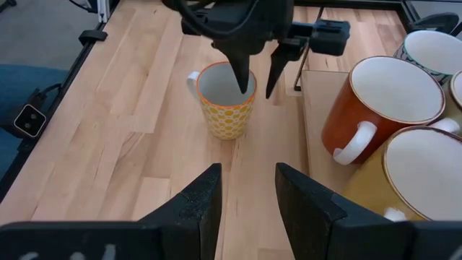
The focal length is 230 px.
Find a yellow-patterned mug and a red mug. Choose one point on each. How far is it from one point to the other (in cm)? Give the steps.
Yellow-patterned mug: at (227, 116), depth ~ 32.3 cm
Red mug: at (379, 108), depth ~ 23.1 cm
Offset across the image ~ 15.1 cm
Depth offset = 32.3 - 23.1 = 9.2 cm
Total distance = sqrt(offset across the image**2 + depth offset**2) = sqrt(15.1**2 + 9.2**2) = 17.7 cm
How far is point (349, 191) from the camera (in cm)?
27.6
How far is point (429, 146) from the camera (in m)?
0.215
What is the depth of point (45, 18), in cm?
153.7
